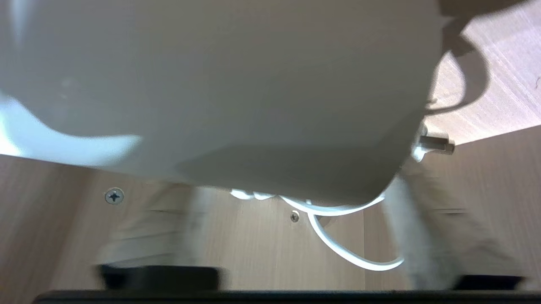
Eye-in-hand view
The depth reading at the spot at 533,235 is 20.3 centimeters.
